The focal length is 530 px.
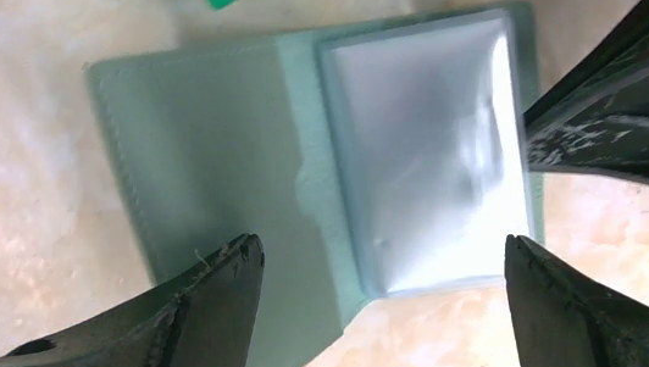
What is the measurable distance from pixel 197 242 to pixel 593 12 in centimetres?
17.1

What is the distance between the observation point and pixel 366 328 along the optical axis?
0.212 metres

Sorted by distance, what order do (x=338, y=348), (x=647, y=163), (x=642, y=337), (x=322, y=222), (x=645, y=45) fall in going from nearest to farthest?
(x=642, y=337) < (x=645, y=45) < (x=647, y=163) < (x=322, y=222) < (x=338, y=348)

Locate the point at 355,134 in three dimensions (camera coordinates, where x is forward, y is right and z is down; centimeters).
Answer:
(17.9, 1.1, -1.7)

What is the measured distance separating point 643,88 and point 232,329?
0.123 m

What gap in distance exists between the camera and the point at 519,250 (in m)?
0.131

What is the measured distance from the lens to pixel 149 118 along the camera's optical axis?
0.141 meters

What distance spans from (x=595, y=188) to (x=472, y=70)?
96 millimetres

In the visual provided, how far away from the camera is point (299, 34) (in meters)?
0.178

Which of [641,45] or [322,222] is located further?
[322,222]

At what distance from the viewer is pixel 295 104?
176 mm

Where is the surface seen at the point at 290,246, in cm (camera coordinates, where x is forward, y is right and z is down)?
(17.8, -1.1, 2.1)

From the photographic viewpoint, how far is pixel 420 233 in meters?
0.186

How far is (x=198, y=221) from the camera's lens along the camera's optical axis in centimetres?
15.1

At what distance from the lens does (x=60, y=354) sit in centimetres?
7.3

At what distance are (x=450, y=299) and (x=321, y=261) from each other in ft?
0.210

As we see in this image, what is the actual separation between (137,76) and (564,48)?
156 millimetres

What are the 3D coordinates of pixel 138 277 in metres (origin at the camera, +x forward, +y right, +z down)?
(0.190, -0.064, 0.032)

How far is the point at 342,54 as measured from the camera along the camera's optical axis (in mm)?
172

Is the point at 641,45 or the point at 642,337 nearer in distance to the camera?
the point at 642,337

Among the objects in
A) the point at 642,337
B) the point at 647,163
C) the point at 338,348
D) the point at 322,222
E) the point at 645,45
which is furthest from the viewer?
the point at 338,348

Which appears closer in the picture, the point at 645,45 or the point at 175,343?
the point at 175,343

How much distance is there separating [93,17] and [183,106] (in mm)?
48
